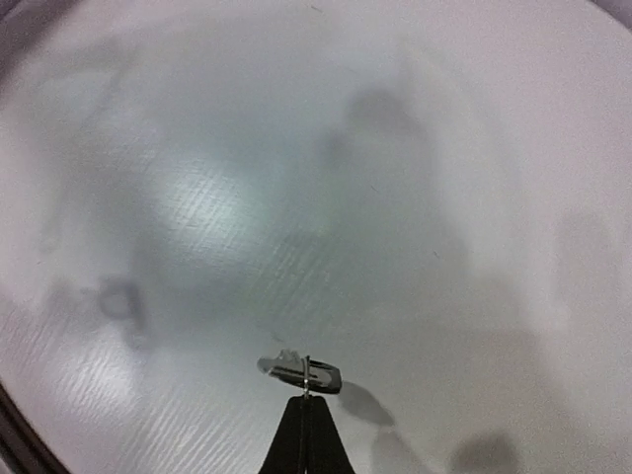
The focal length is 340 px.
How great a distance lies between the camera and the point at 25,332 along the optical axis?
186 millimetres

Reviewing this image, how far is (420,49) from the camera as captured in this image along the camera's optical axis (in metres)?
0.229

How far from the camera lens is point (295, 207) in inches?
7.75

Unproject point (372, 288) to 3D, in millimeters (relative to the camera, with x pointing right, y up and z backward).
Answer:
(35, -28, -180)

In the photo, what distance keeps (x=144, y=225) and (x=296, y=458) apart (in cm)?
18.1

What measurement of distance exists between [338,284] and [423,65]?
0.578 feet

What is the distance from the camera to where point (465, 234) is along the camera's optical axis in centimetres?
18.5

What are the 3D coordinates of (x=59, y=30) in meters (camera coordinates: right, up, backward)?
(-0.316, 0.264, -0.293)

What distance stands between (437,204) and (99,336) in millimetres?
227

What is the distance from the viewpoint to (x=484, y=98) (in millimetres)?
212

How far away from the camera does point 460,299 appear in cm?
17.4

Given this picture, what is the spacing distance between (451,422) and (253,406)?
0.109 metres

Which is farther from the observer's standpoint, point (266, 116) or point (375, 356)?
point (266, 116)

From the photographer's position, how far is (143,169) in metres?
0.214

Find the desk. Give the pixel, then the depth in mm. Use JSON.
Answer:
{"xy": [198, 197], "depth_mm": 204}

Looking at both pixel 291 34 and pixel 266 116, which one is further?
pixel 291 34

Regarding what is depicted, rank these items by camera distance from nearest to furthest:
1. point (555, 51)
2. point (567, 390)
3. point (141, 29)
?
1. point (567, 390)
2. point (555, 51)
3. point (141, 29)

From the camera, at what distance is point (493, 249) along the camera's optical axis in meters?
0.181
